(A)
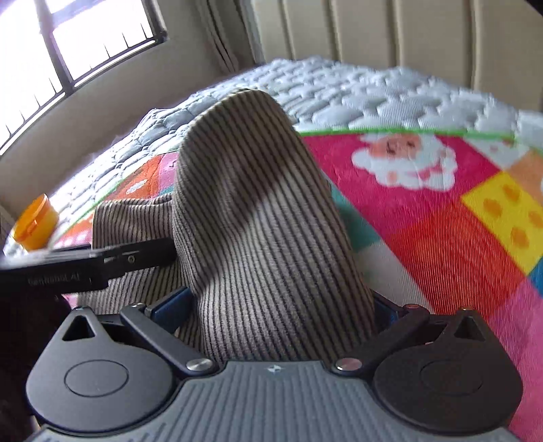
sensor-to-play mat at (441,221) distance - 179 millimeters.
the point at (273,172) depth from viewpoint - 117 millimeters.
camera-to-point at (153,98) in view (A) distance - 1249 millimeters.
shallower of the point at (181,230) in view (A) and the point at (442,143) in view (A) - The point at (181,230) in view (A).
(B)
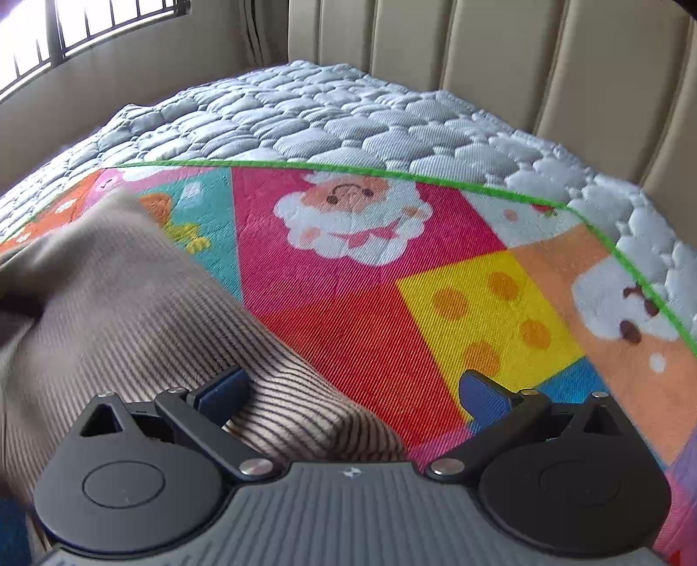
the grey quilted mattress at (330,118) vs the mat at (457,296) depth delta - 189 millimeters.
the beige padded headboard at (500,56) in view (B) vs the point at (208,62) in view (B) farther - The point at (208,62) in view (B).
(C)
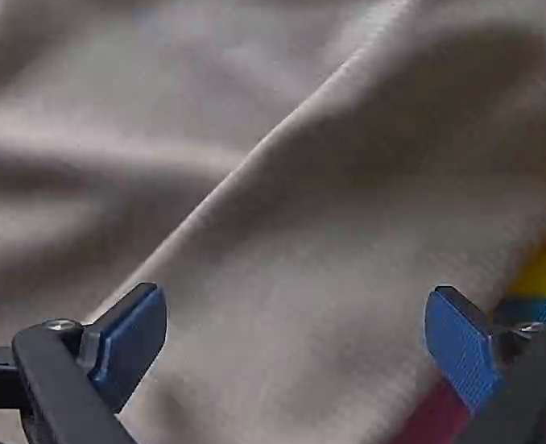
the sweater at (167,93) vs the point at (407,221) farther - The sweater at (167,93).
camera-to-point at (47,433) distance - 69 millimeters.
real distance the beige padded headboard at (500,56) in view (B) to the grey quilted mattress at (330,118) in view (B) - 288 millimeters.
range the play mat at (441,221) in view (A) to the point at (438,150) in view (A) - 112 millimeters.
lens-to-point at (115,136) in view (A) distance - 1066 millimeters.
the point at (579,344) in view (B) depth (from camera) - 171 millimeters.
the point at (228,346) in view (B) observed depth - 136 millimeters.
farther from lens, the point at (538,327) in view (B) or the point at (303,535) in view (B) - The point at (538,327) in view (B).
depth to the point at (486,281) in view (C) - 198 millimeters.
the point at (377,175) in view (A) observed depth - 232 millimeters.
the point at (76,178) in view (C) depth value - 205 millimeters.
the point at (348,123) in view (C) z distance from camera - 194 millimeters.
